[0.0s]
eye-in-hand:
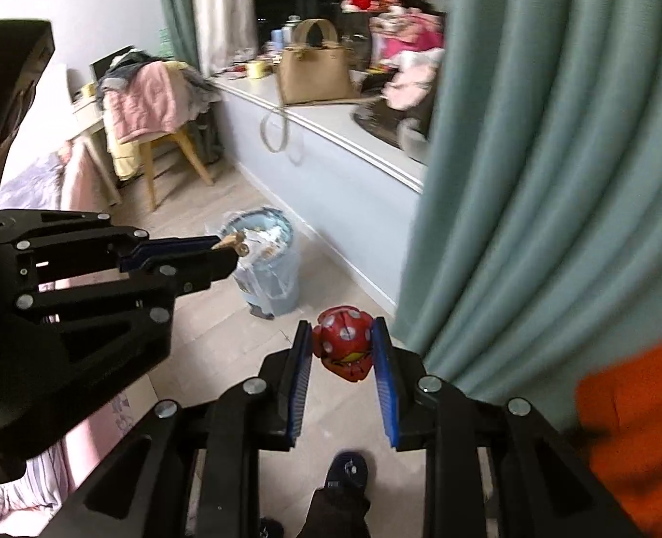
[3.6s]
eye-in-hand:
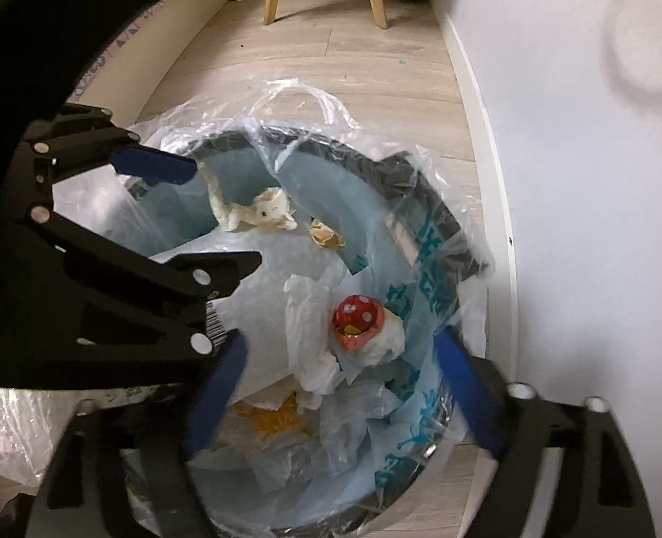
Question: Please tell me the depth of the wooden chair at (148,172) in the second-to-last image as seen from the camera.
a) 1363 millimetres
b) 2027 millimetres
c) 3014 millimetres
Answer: a

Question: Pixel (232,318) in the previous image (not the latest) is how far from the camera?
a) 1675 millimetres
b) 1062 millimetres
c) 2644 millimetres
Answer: b

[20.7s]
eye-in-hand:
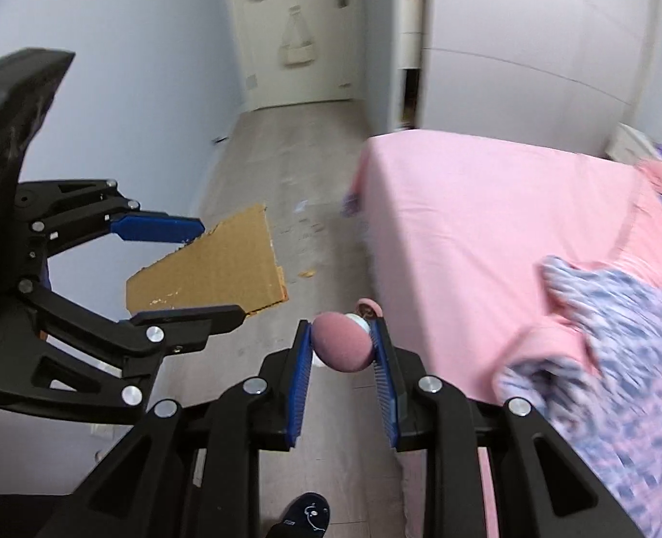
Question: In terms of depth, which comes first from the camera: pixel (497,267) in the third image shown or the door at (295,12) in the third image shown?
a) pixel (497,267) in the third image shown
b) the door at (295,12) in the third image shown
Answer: a

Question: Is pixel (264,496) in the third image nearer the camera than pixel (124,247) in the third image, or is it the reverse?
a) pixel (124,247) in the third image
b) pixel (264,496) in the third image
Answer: b

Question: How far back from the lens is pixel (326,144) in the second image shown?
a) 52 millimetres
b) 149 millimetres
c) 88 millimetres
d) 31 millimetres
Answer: b

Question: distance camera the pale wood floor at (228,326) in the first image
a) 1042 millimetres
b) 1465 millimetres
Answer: a

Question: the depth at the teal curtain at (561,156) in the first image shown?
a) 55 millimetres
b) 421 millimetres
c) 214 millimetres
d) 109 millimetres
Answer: c

